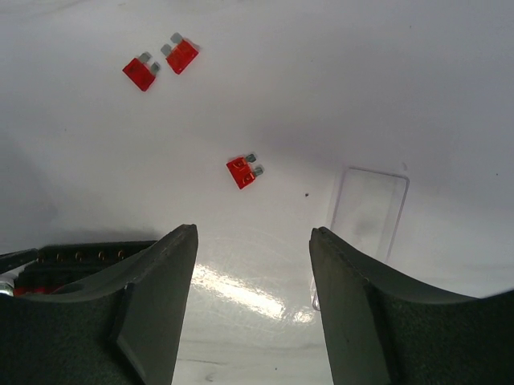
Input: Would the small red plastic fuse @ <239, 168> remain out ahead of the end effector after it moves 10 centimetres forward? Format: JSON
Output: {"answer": false}
